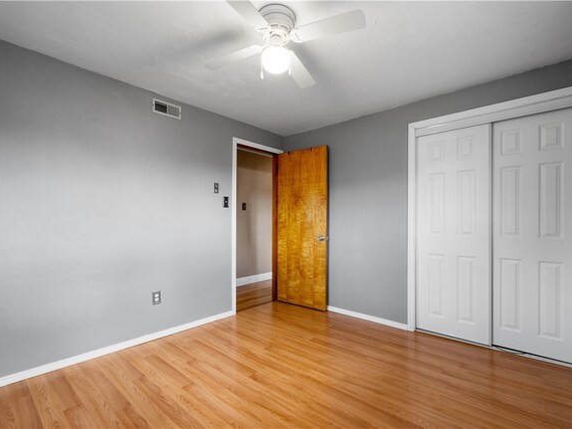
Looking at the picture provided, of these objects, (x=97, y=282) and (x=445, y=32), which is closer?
(x=445, y=32)

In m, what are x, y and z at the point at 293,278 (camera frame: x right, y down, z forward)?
(0.10, 0.90, 4.13)

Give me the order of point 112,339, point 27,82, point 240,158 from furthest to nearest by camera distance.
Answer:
point 240,158, point 112,339, point 27,82

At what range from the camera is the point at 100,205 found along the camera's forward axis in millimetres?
2559

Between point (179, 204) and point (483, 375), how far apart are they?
10.1 ft

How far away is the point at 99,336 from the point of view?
99.9 inches

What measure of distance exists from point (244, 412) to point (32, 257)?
1927 millimetres

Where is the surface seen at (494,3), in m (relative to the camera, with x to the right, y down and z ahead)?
(1.23, -1.25, 1.73)

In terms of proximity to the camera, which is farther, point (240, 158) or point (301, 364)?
point (240, 158)

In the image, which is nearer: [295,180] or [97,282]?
[97,282]

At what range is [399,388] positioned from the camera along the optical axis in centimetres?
206

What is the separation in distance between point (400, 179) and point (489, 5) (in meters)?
1.73

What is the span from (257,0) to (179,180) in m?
1.94

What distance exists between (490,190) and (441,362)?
159 cm

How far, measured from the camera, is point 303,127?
4.00m

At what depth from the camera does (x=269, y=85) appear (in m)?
2.78

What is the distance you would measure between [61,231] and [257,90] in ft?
6.91

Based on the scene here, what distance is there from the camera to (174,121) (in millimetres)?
3109

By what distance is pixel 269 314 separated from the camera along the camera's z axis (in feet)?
12.0

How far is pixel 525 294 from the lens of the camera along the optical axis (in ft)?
8.33

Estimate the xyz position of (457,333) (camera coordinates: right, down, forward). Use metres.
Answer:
(1.69, 1.17, 2.88)

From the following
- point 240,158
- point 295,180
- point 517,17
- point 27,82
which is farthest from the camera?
point 240,158

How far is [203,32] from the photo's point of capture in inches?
79.4
